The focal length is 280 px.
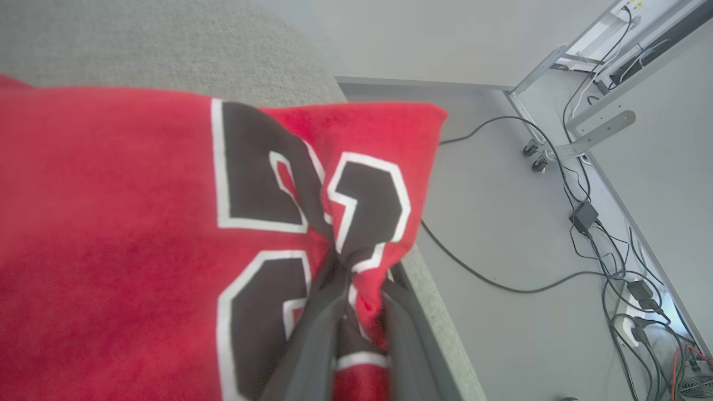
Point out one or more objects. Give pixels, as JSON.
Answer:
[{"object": "garment", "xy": [138, 195]}]

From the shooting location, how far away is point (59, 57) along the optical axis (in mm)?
143

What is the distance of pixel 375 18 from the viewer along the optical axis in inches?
20.31

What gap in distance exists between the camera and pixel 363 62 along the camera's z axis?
0.60 m

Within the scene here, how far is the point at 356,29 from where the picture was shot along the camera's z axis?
1.713 feet

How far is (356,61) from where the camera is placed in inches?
23.09

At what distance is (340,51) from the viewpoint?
1.805ft

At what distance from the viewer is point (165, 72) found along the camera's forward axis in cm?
15.3

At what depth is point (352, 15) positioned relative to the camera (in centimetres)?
49.4
